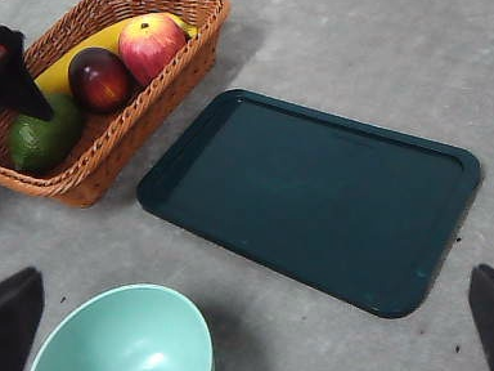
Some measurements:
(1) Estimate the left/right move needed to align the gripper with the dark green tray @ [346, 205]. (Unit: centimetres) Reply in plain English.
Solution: Laterally, the dark green tray @ [346, 205] lies away from the gripper tips by 7.4cm right.
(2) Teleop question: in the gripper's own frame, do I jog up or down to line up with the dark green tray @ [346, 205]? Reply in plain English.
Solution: In the gripper's frame, pointing straight at the dark green tray @ [346, 205] requires the gripper to move down.
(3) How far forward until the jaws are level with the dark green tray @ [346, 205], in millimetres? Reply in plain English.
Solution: In the pointing direction, the distance still to close between the jaws and the dark green tray @ [346, 205] is 321mm.
